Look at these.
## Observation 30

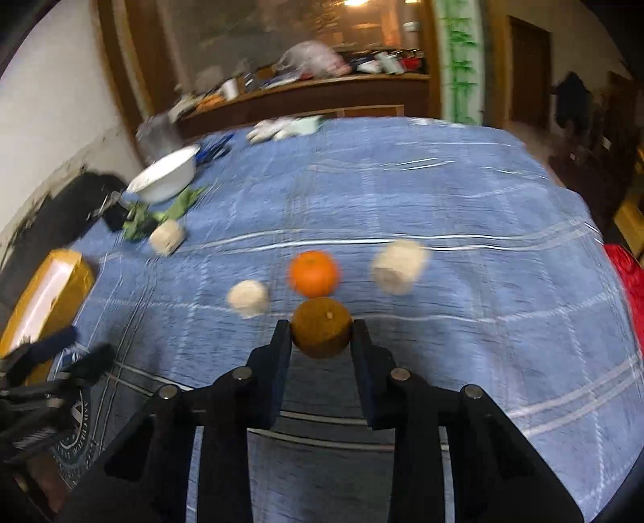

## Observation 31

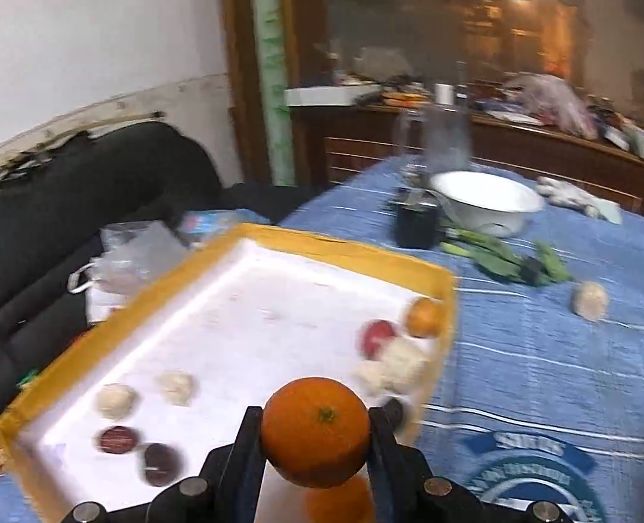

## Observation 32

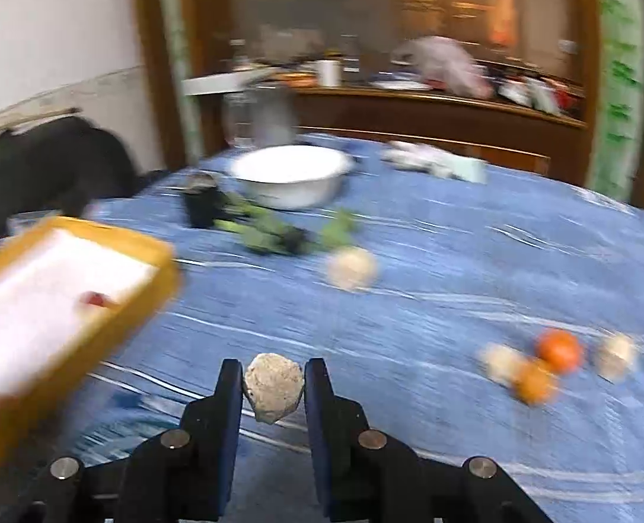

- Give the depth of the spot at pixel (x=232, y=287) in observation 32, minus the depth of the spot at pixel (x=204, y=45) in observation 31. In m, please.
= -0.995
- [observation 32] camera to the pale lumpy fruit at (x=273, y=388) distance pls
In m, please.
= 0.113
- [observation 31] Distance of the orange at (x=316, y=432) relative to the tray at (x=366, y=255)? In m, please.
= 0.258
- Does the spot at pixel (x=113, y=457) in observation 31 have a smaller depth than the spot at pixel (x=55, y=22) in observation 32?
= Yes
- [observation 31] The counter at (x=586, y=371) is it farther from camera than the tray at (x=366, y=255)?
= No
